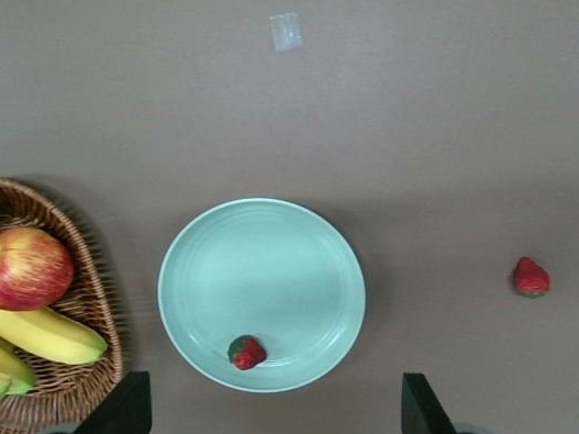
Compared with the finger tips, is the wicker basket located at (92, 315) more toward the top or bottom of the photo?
Top.

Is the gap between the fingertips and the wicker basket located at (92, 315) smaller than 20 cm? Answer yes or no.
No.

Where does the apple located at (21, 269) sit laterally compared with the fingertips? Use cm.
Left by 22.5 cm.

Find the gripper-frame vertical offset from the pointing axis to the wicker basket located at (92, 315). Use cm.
Down by 5.5 cm.

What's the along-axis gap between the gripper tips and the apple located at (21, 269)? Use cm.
18.8 cm.

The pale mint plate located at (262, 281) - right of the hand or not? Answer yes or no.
No.

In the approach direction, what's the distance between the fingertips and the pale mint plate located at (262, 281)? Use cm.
25.9 cm.

